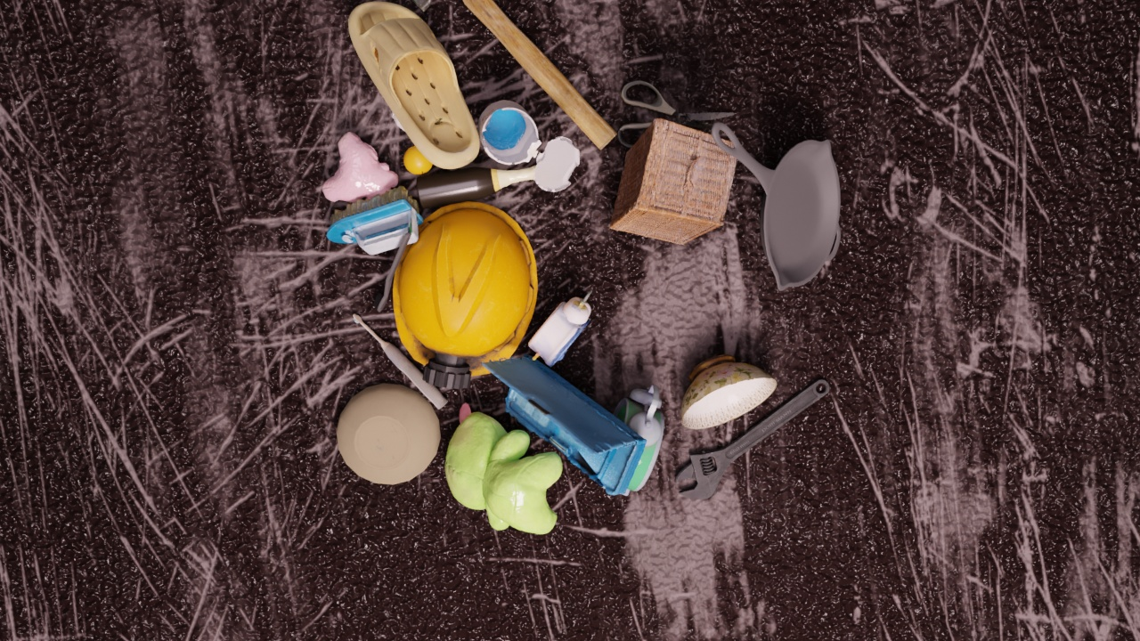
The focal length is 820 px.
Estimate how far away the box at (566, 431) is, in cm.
109.4
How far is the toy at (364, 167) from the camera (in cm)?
112.9
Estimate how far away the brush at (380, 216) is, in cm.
112.0
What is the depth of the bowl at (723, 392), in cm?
116.3
